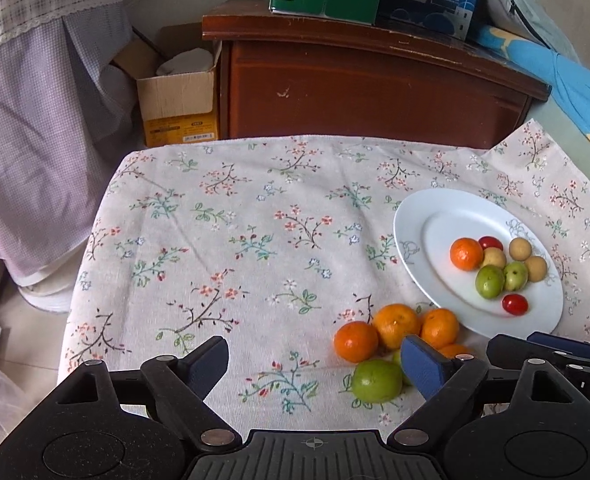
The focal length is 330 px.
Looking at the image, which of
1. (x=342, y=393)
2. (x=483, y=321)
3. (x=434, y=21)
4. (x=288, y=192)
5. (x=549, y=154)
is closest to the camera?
(x=342, y=393)

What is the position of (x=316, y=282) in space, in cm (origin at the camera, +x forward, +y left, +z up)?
(26.8, -1.8, -3.4)

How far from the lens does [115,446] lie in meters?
0.051

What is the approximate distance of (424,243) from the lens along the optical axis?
0.301 m

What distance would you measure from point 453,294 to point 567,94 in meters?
0.381

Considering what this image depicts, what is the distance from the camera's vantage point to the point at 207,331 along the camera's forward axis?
0.226 meters

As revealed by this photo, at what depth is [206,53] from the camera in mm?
581

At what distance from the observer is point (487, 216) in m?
0.346

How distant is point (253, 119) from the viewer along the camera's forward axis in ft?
1.282

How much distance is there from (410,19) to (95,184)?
62.4cm

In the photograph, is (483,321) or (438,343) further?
(483,321)

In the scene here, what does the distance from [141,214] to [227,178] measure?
0.341 feet

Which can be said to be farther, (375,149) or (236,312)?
(375,149)

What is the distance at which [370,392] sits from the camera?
184mm

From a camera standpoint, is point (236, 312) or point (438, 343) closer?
point (438, 343)

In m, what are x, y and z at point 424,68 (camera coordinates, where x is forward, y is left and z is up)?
(0.355, -0.158, 0.219)

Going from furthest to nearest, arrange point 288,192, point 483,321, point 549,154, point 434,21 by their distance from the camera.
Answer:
point 434,21 > point 549,154 > point 288,192 > point 483,321

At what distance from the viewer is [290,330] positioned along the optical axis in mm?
233

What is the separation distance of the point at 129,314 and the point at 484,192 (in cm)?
42.6

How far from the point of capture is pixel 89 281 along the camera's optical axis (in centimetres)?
23.9

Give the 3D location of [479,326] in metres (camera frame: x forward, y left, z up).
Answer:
(0.230, -0.148, -0.068)

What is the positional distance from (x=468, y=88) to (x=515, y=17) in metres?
0.221

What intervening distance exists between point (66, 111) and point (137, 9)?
1.293ft
